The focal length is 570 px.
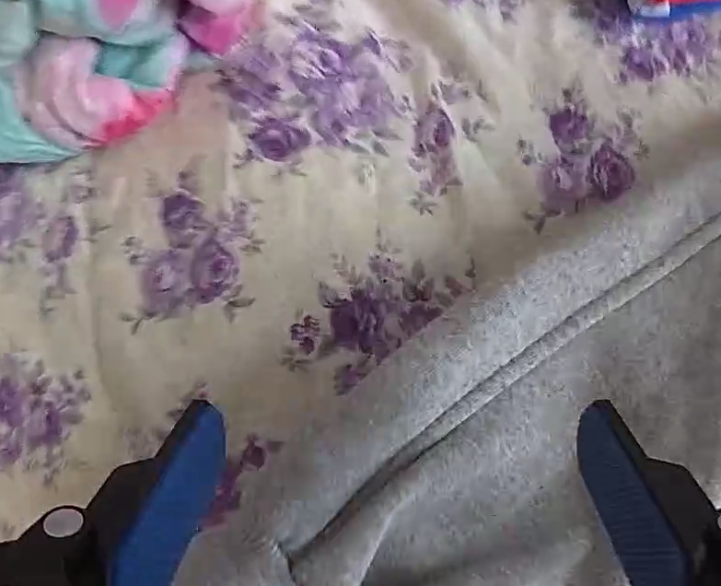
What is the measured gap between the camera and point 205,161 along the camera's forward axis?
7.51 inches

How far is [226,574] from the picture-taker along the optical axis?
0.14 metres

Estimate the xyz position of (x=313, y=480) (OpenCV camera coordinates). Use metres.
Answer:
(-0.012, 0.048, 0.140)

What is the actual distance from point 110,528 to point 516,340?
0.11m

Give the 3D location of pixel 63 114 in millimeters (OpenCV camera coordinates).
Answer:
(-104, -60, 171)

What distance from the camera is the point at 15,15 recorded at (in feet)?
0.44

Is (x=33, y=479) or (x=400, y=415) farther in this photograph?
(x=33, y=479)

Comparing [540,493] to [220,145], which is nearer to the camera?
[540,493]

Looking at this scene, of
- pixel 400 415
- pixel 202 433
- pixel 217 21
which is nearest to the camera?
pixel 202 433

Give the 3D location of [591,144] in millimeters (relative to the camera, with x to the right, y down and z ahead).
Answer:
(85, -54, 191)

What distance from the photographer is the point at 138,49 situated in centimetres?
16.7

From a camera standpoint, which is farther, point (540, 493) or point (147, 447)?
point (147, 447)

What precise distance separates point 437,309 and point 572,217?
5.8 centimetres

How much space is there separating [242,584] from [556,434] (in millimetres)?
97

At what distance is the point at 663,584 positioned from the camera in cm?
6.6

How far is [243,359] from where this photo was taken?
183mm

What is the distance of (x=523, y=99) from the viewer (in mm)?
194

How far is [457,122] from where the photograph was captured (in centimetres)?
19.3

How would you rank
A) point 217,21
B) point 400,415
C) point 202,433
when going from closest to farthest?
point 202,433, point 400,415, point 217,21

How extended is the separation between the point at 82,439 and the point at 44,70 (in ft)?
0.42

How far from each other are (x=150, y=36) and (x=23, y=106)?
0.176 feet

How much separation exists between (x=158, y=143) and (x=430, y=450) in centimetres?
14.0

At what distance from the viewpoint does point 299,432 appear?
0.18m
